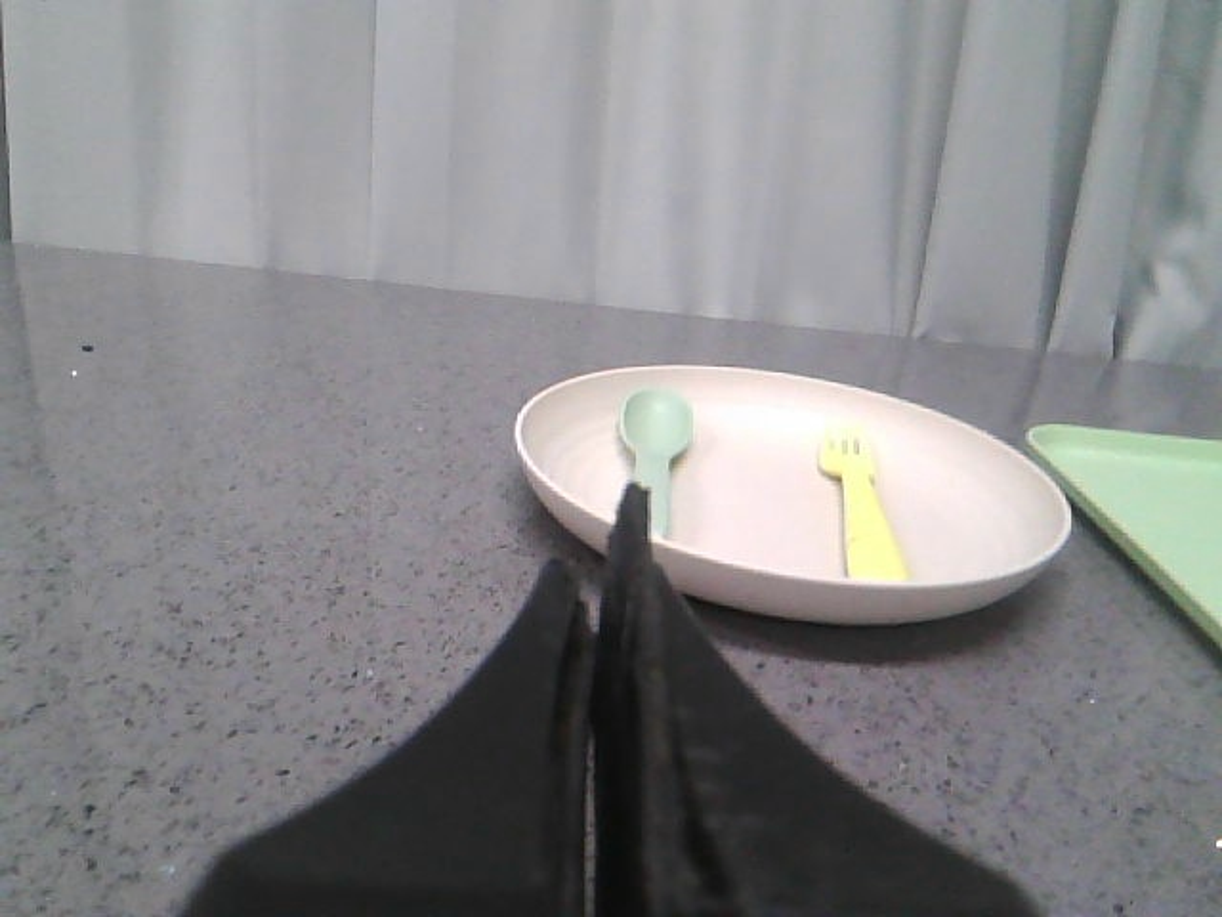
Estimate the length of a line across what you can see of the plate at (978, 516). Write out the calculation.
True size ≈ 20.6 cm
Edge pixels: (520, 455), (1064, 538)
Apparent size = √((1064 - 520)² + (538 - 455)²) = 550 px
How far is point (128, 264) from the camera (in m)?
0.728
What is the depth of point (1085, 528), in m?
0.433
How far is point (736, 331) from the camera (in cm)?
72.5
